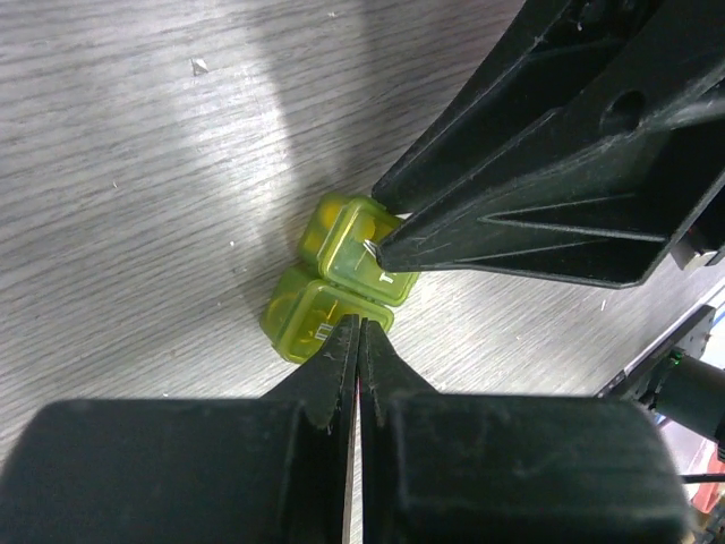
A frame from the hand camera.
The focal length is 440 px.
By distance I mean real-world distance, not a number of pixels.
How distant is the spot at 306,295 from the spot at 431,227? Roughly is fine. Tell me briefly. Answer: Somewhere around 44mm.
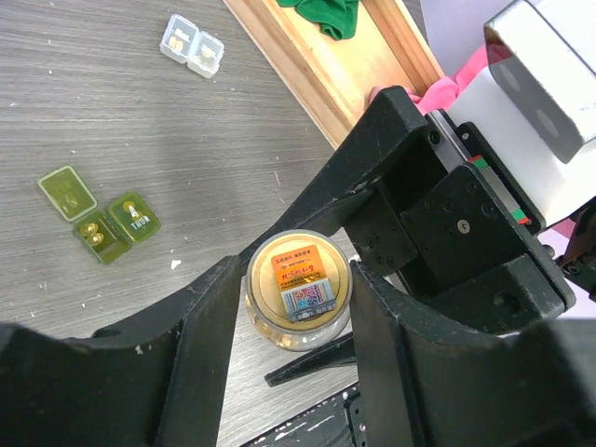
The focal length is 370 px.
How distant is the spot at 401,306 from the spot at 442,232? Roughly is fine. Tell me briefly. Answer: Somewhere around 70mm.
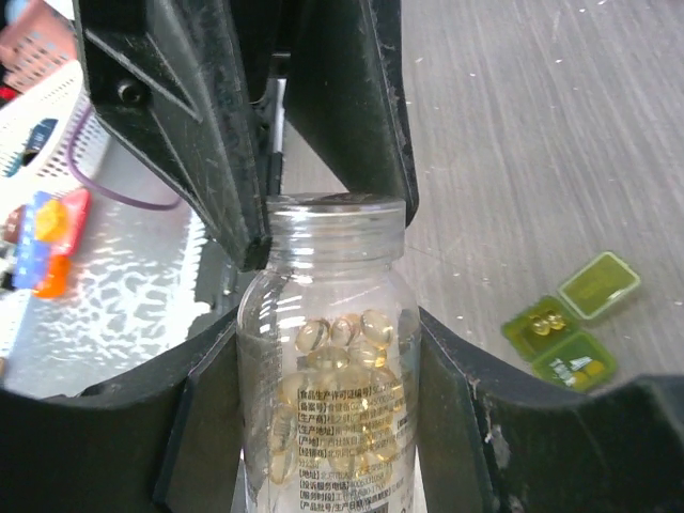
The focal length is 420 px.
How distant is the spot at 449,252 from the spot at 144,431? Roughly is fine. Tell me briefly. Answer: Somewhere around 300mm.
